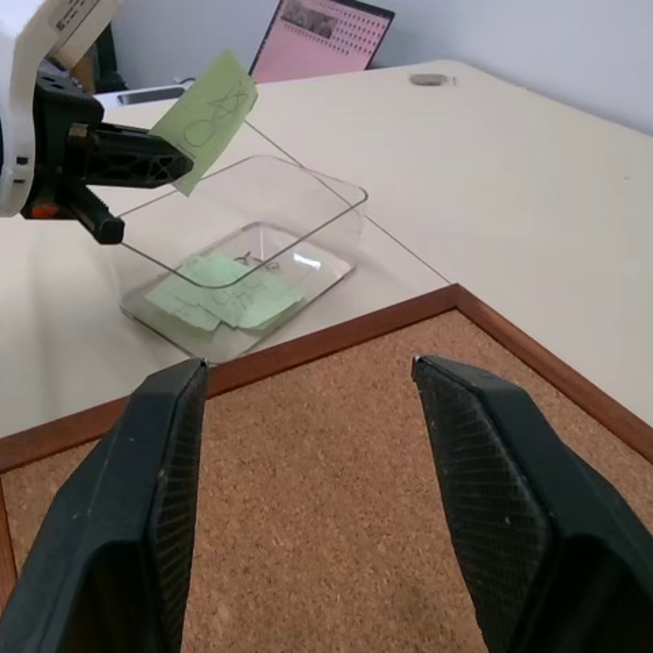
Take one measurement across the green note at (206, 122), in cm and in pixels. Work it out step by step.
Actual size ≈ 3.6 cm
Endpoints: (178, 98), (229, 141)
Size in the image = √((229 − 178)² + (141 − 98)²) = 67 px
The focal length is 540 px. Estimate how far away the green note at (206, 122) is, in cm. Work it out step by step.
Distance from the camera = focal length × actual size ÷ size in the image = 540 × 3.6 ÷ 67 = 29.0 cm
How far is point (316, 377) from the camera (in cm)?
27.4
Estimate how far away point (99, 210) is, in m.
0.25
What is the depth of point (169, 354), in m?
0.30
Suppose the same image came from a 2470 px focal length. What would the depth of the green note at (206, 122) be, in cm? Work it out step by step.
Distance from the camera = focal length × actual size ÷ size in the image = 2470 × 3.6 ÷ 67 = 132.7 cm
